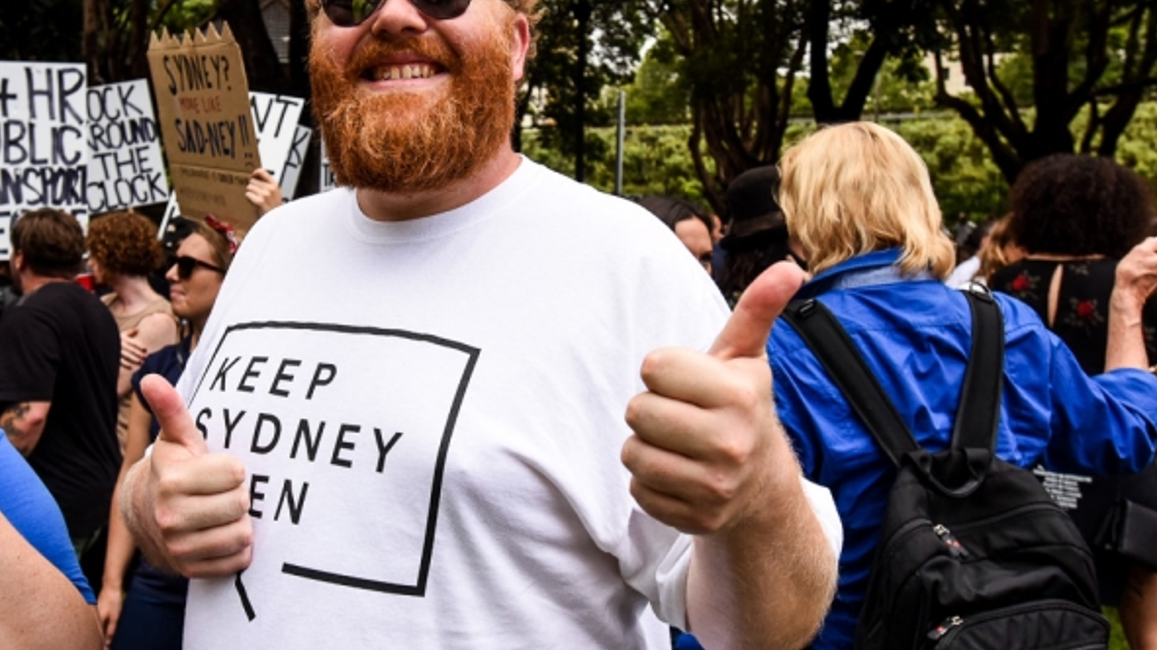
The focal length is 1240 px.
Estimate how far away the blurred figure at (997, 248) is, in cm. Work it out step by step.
Endpoints: (1011, 213), (986, 283)
Actual size ≈ 26.5 cm
Apparent size = √((1011 - 986)² + (283 - 213)²) = 74 px
Distance = focal length × actual size / apparent size = 1240 × 26.5 / 74 = 444.1 cm
